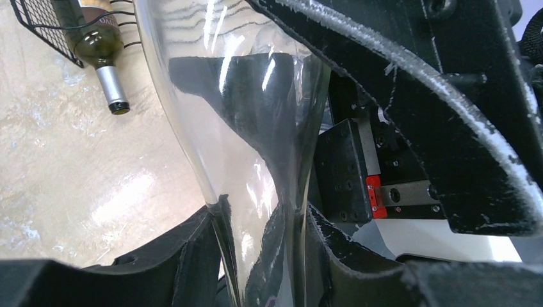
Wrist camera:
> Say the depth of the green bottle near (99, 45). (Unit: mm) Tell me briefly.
403 mm.
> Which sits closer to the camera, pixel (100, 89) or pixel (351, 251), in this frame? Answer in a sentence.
I'd say pixel (351, 251).
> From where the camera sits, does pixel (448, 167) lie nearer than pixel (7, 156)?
Yes.
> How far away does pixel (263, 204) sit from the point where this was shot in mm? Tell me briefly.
Around 138 mm.
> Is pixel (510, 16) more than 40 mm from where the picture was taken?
Yes.
